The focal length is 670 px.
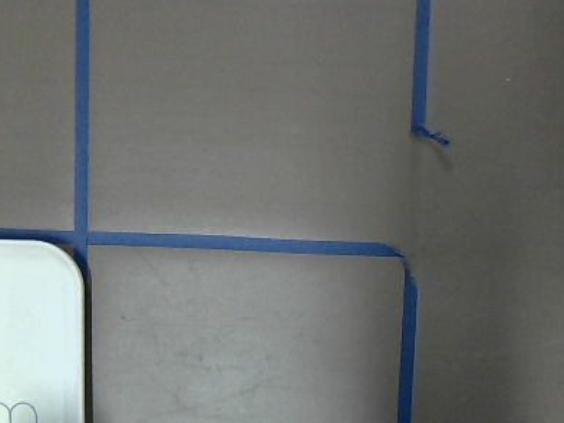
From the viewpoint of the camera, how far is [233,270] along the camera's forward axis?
1.589 feet

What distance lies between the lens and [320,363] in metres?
0.480

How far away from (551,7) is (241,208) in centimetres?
25.9

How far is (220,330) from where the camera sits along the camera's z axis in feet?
1.594

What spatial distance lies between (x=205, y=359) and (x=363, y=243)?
0.144 metres

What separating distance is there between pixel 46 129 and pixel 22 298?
0.409ft

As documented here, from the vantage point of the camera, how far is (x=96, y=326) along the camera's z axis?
494 mm

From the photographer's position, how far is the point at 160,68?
0.486 metres

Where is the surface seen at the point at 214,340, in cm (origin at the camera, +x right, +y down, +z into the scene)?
(-4.9, 9.5, 48.7)

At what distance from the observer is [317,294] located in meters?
0.480

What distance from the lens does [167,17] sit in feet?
1.591

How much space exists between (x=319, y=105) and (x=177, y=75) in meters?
0.103

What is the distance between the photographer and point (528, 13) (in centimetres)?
46.4

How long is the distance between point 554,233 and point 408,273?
0.108 meters

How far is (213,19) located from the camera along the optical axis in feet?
1.582

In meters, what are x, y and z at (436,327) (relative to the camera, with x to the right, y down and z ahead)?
(0.112, 0.084, 0.473)

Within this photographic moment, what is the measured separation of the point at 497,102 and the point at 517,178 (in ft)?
0.182

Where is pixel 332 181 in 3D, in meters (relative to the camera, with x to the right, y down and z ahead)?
(0.036, -0.021, 0.477)
